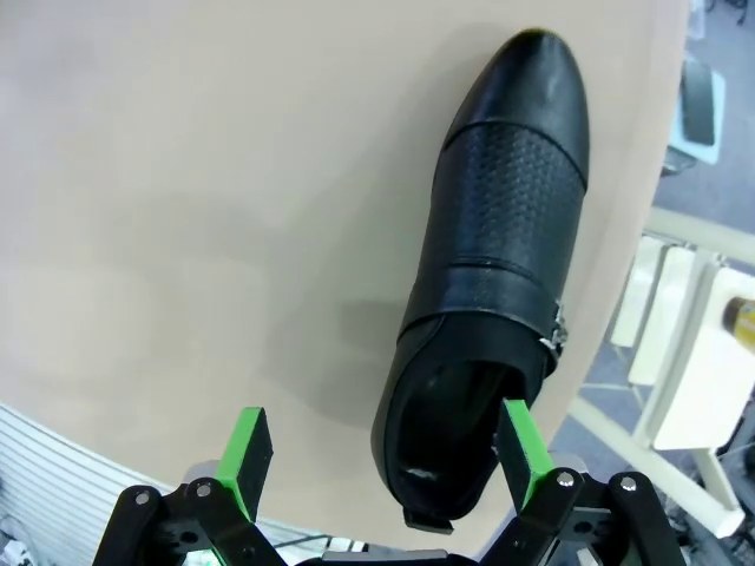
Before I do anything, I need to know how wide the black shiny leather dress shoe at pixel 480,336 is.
Around 6.9 centimeters.
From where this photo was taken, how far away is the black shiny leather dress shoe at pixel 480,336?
Around 16.4 centimeters.
